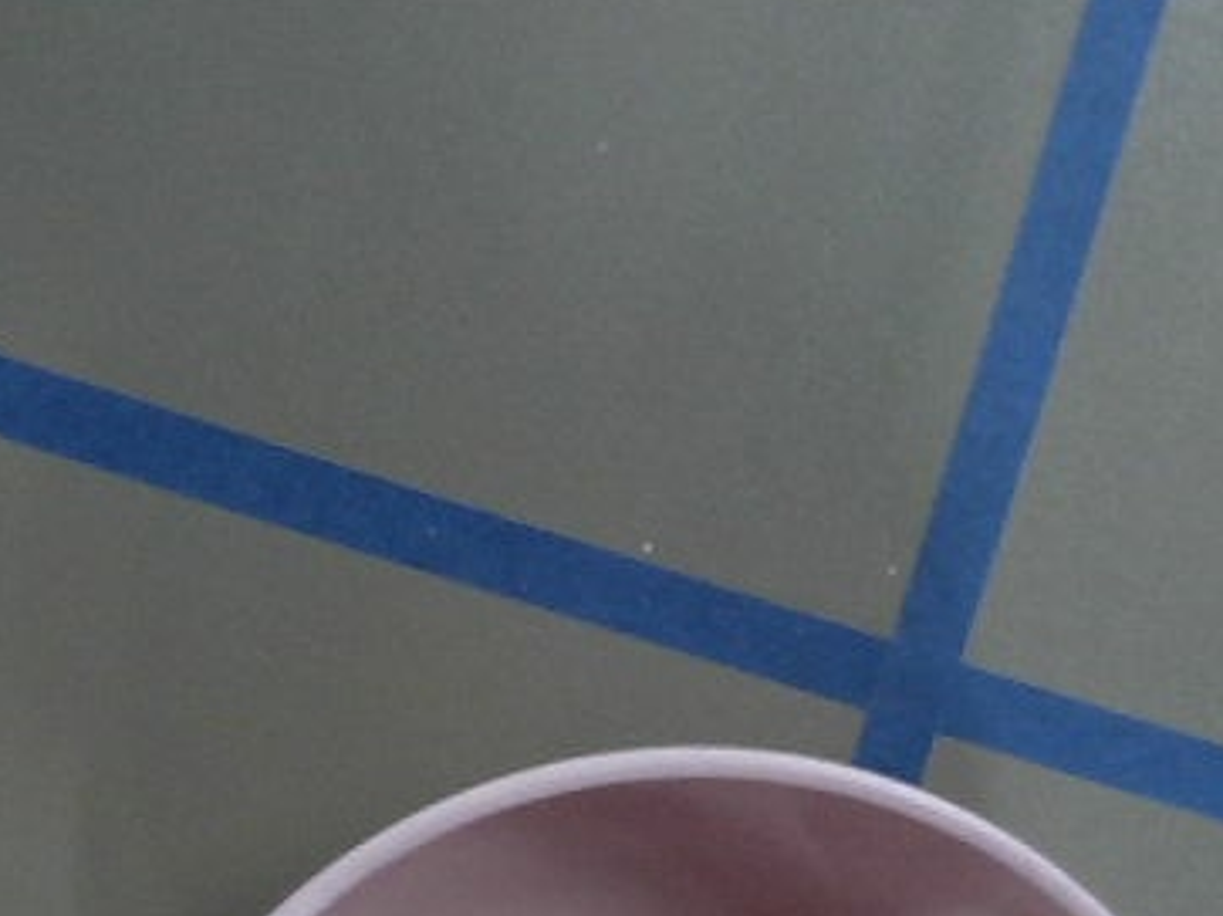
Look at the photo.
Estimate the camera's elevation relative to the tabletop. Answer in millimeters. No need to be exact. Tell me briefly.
The lens's height over the tabletop is 206 mm.
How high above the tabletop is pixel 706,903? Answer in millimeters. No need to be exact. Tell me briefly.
Relative to the tabletop, the height of pixel 706,903 is 22 mm.
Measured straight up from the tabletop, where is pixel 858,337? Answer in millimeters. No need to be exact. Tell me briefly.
Relative to the tabletop, the height of pixel 858,337 is 0 mm.
